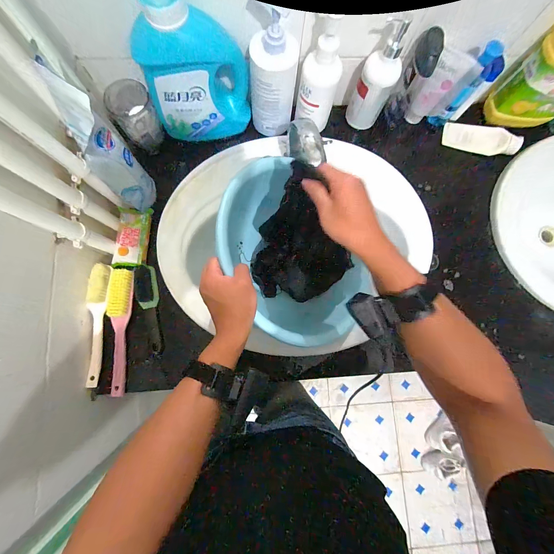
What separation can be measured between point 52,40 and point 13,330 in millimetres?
411

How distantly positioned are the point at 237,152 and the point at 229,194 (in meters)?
0.189

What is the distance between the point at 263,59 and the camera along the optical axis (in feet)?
1.435

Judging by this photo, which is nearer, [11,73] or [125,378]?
[11,73]

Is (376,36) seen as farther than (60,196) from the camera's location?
Yes

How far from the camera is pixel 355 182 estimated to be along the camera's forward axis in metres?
0.323

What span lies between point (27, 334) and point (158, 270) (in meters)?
0.208

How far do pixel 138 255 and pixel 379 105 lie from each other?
558 millimetres

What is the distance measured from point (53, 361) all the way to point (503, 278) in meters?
0.837

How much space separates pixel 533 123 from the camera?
0.591m

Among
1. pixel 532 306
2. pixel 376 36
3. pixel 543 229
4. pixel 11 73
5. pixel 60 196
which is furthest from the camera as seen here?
pixel 543 229

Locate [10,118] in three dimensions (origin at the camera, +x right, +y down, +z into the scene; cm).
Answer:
(-31.9, -18.9, 32.4)

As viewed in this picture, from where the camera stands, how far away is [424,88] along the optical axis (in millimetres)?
550

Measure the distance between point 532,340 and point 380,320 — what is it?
513 millimetres

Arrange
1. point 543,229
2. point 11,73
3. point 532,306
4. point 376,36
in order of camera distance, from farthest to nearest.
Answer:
1. point 543,229
2. point 532,306
3. point 376,36
4. point 11,73

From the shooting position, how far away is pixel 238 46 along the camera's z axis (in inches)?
17.34

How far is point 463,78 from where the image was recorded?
50.5 cm

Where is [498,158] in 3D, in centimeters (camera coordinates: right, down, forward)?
(49.5, -26.4, 60.4)

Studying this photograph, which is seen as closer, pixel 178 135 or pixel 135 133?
pixel 135 133

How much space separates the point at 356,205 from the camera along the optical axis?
317 millimetres

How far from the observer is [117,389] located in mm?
481

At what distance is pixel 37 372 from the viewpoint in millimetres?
382

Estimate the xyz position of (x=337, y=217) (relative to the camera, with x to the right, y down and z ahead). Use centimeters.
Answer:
(7.2, -7.0, 32.0)
